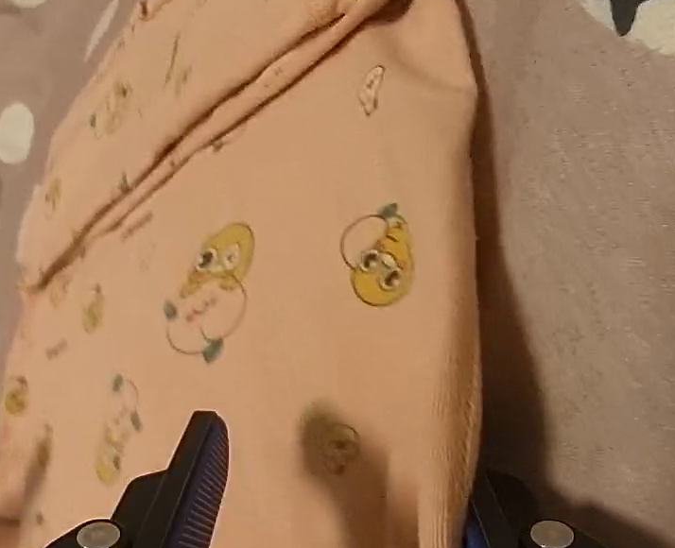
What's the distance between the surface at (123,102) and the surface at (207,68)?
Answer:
97 millimetres
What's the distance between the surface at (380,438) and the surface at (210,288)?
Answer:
88 millimetres
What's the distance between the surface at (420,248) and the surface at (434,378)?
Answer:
30 millimetres
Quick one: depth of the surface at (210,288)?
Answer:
182 millimetres
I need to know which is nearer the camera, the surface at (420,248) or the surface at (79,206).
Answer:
the surface at (420,248)
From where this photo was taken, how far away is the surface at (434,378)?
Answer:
99 millimetres
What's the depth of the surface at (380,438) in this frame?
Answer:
115 millimetres
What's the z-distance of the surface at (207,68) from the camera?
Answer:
230 millimetres
